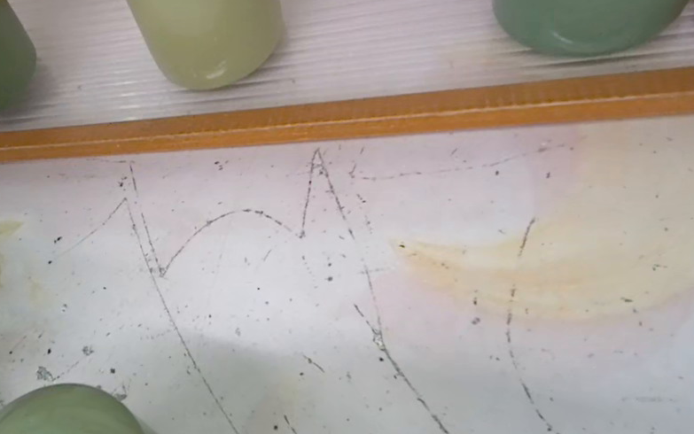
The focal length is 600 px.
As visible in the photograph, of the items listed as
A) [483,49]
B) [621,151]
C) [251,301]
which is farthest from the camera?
[483,49]

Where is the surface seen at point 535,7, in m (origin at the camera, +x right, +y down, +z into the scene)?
(0.075, -0.084, 0.292)

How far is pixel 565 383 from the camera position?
24.3 centimetres

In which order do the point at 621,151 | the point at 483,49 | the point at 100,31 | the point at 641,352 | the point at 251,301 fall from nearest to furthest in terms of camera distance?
the point at 641,352, the point at 251,301, the point at 621,151, the point at 483,49, the point at 100,31

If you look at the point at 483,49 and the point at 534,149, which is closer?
the point at 534,149

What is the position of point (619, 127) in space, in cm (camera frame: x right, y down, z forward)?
(11.1, -3.5, 30.1)

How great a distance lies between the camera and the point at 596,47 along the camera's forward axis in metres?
0.298

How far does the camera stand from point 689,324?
0.252 meters

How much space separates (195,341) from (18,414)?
0.104m

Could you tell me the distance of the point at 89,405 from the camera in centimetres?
16.8

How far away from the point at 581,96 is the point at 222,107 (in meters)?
0.172

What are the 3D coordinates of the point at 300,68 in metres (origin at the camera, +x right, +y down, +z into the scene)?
(-0.030, -0.078, 0.344)

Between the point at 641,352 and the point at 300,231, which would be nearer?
the point at 641,352

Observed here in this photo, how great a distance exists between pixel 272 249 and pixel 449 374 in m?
0.094

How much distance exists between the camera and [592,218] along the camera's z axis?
0.278 metres

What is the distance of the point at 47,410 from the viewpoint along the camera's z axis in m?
0.166

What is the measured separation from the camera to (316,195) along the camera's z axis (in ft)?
0.985

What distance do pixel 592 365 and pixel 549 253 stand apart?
4.5 cm

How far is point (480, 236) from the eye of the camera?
0.280 m

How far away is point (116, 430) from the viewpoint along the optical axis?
163mm

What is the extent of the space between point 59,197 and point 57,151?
2.6 centimetres

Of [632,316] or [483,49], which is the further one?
[483,49]

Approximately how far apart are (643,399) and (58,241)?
27.0cm
